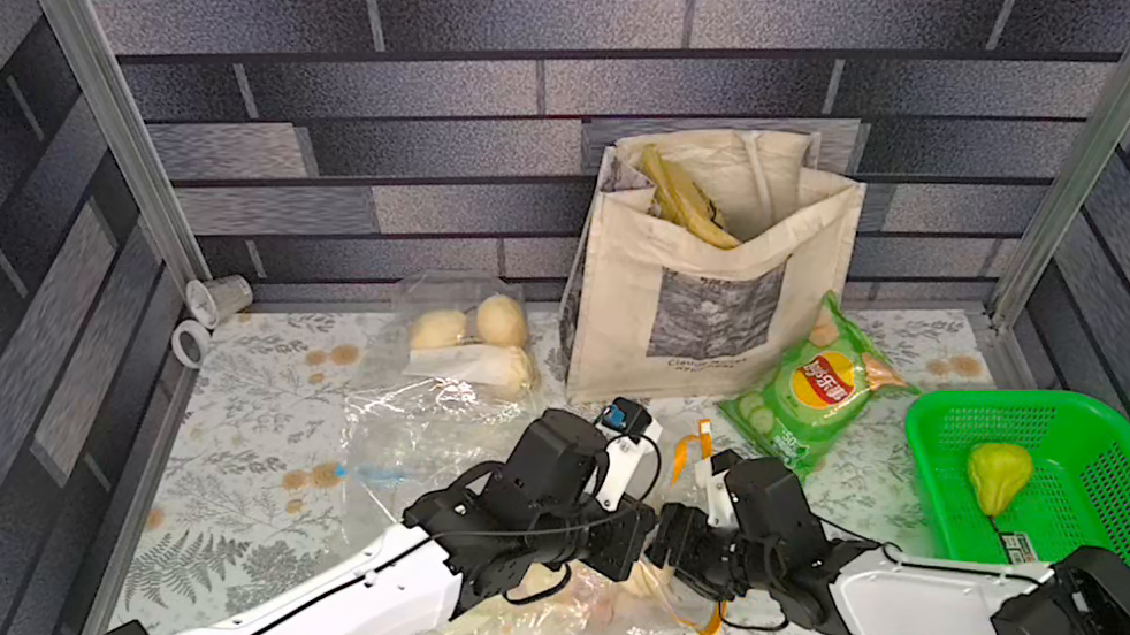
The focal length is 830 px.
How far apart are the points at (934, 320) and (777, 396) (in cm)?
35.1
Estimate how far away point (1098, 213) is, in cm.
107.2
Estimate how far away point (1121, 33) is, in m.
0.95
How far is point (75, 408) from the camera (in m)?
0.94
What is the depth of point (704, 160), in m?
1.08
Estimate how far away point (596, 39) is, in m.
0.97
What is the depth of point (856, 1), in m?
0.93
